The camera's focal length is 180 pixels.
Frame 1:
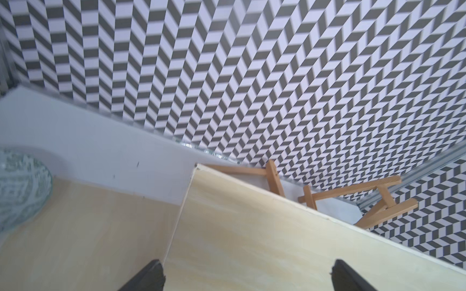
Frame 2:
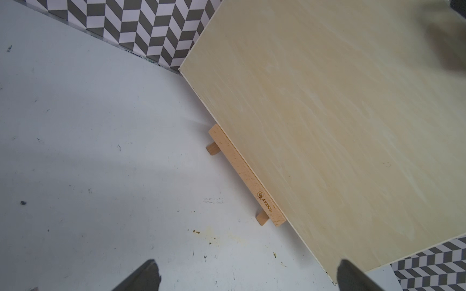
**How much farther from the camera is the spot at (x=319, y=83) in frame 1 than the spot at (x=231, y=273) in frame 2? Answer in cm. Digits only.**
18.4

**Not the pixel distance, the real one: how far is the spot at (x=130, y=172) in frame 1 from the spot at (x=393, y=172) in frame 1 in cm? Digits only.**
88.0

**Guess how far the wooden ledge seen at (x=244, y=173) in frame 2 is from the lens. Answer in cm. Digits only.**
32.5

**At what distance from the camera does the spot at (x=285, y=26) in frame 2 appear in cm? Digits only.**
25.5

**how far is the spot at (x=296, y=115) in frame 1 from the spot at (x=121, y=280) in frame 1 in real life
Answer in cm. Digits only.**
49.2

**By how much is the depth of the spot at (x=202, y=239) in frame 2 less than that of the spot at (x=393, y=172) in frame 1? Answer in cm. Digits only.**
42.3

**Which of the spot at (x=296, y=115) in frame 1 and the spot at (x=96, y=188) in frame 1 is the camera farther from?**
spot at (x=296, y=115) in frame 1

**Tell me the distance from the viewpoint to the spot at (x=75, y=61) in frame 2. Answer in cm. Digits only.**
31.3

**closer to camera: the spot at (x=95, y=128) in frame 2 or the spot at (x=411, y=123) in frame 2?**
spot at (x=411, y=123) in frame 2

